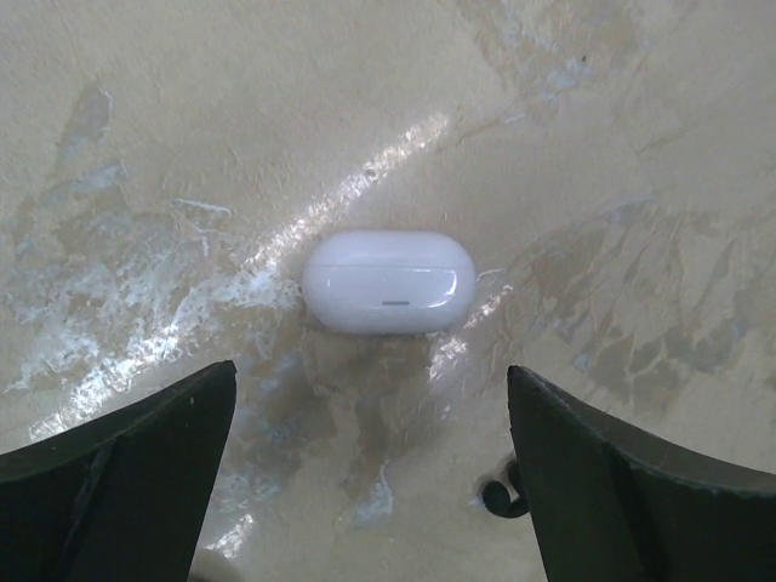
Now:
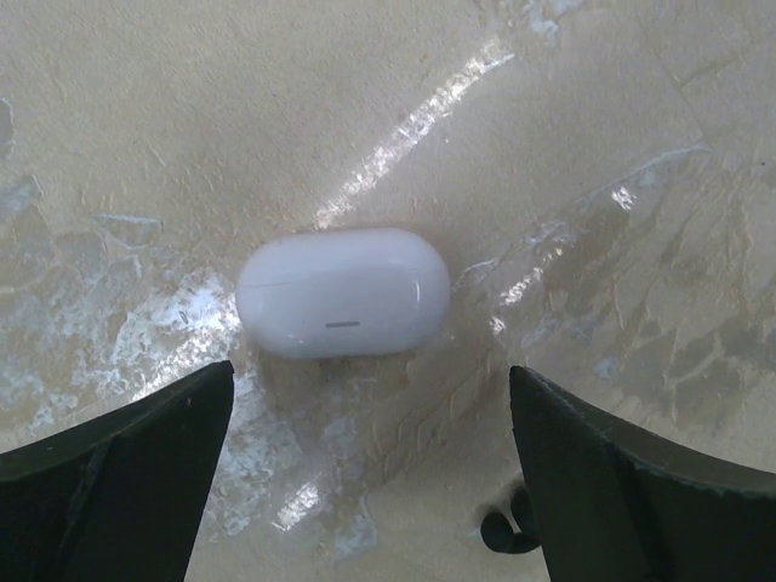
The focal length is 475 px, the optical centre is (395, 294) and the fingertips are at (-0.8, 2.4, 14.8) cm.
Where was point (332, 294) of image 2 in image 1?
[389, 277]
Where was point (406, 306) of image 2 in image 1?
[445, 293]
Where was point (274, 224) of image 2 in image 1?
[330, 223]
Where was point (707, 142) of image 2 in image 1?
[656, 195]
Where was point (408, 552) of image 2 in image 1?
[418, 519]
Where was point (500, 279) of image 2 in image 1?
[506, 284]
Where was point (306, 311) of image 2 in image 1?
[366, 289]
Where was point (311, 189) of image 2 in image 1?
[363, 198]
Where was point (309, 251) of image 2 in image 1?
[369, 242]
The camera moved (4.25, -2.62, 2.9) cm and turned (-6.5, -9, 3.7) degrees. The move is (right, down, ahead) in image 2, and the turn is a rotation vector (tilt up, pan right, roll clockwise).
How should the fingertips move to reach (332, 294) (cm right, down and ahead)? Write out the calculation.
Match in image 1: (389, 277)
Lens distortion: small
With the camera's turn undone = (389, 277) rotated by (6.5, 9, -3.7) degrees = (462, 220)
Disparity in x = 462 - 332 = 130 px
Pixels from centre = 462 - 395 = 67 px
Depth = (focal length * move right - pixels from centre * move ahead) / disparity = (475 * 4.25 - 67 * 2.9) / 130 = (2018.75 - 194.3) / 130 = 1824.45 / 130 = 14.0 cm
Right of the camera = (x - centre x) * depth / focal length = (332 - 395) * 14.0 / 475 = -1.9 cm
Down from the camera = (y - centre y) * depth / focal length = (294 - 294) * 14.0 / 475 = 0.0 cm
From the fingertips = (right, down, depth) - fingertips = (-1.9, 0.0, 14.0) - (-0.8, 2.4, 14.8) = (-1.1, -2.4, -0.8) cm
Between the fingers? no
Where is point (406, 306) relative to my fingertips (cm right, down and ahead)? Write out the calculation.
Match in image 1: (445, 293)
Lens distortion: small
With the camera's turn undone = (445, 293) rotated by (6.5, 9, -3.7) degrees = (521, 232)
Disparity in x = 521 - 406 = 115 px
Pixels from centre = 521 - 395 = 126 px
Depth = (focal length * move right - pixels from centre * move ahead) / disparity = (475 * 4.25 - 126 * 2.9) / 115 = (2018.75 - 365.4) / 115 = 1653.35 / 115 = 14.4 cm
Right of the camera = (x - centre x) * depth / focal length = (406 - 395) * 14.4 / 475 = 0.3 cm
Down from the camera = (y - centre y) * depth / focal length = (306 - 294) * 14.4 / 475 = 0.4 cm
From the fingertips = (right, down, depth) - fingertips = (0.3, 0.4, 14.4) - (-0.8, 2.4, 14.8) = (1.1, -2.0, -0.4) cm
Between the fingers? maybe
